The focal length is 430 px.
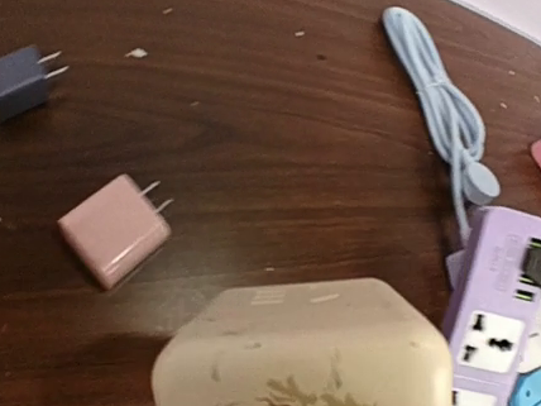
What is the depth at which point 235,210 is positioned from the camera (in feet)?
0.86

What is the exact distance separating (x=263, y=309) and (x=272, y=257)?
17.2cm

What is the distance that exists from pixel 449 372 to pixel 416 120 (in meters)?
0.33

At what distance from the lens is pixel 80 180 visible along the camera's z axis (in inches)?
8.97

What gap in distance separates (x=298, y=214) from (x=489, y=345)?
14.6 cm

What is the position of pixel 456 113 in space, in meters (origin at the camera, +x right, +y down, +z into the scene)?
(0.167, -0.083, 0.355)

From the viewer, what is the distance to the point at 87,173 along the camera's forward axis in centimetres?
23.1

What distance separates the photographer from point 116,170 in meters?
0.24

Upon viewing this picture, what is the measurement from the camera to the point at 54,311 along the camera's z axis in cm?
20.0

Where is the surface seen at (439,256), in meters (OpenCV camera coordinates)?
(0.136, 0.042, 0.323)

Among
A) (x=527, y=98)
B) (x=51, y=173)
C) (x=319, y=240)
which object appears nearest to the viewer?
(x=51, y=173)

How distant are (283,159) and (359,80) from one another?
118mm

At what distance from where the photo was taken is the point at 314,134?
0.31 m

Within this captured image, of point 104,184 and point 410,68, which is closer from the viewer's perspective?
point 104,184

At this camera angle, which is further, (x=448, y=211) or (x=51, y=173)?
(x=448, y=211)

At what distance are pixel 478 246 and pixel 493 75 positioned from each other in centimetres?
35.0

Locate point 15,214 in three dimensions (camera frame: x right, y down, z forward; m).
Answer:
(-0.140, 0.005, 0.206)

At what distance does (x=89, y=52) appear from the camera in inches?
10.02

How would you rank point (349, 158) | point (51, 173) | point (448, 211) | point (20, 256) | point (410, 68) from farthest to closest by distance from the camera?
point (410, 68) > point (448, 211) > point (349, 158) > point (51, 173) > point (20, 256)

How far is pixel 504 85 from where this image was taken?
0.47 metres

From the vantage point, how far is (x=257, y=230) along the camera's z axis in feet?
0.87

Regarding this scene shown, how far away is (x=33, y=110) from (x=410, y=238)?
0.28 metres

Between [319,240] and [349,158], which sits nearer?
[319,240]
